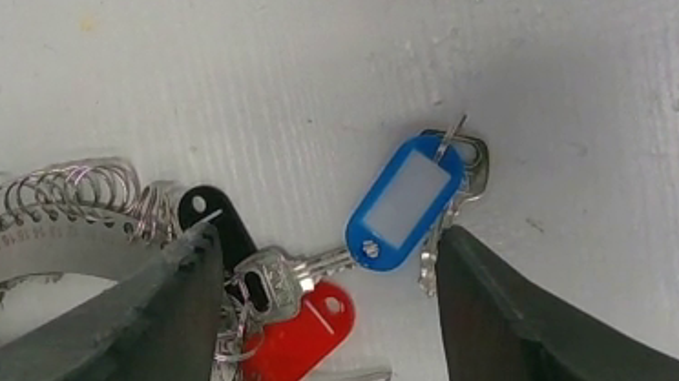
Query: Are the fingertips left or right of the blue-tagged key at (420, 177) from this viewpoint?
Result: Left.
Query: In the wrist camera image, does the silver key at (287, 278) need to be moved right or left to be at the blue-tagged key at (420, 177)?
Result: Right.
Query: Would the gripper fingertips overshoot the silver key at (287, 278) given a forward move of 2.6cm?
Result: No.
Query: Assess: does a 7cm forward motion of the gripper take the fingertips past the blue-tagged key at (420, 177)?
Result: Yes.
